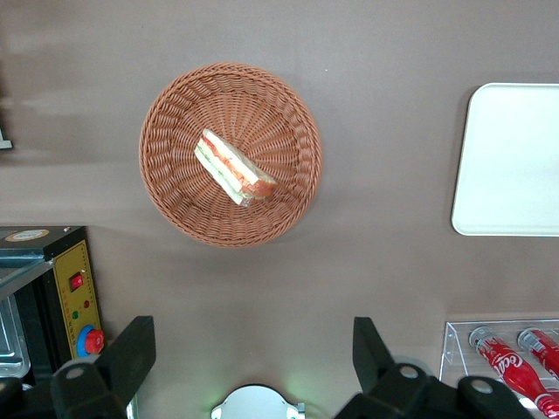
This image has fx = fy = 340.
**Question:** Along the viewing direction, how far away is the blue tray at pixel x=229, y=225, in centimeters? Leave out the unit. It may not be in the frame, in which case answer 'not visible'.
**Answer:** not visible

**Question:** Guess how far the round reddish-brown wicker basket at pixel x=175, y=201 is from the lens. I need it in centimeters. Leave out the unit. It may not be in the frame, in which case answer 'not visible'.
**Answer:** 58.5

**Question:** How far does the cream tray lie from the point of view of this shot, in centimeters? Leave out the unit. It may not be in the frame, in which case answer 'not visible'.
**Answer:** 58.9

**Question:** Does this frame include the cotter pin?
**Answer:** no

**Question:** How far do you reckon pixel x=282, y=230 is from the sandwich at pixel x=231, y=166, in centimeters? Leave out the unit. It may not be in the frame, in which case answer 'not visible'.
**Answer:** 14.0

